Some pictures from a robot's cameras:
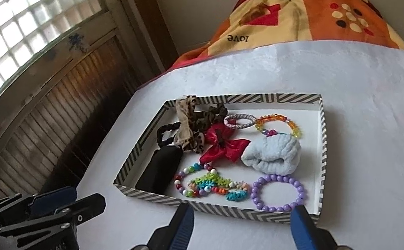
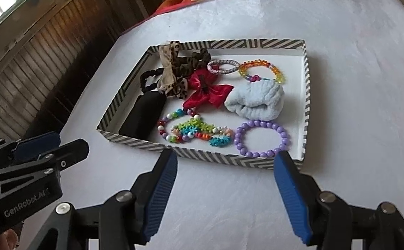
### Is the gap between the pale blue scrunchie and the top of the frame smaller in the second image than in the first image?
yes

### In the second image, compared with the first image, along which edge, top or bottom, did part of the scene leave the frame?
top

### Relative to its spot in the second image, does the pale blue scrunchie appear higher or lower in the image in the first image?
lower

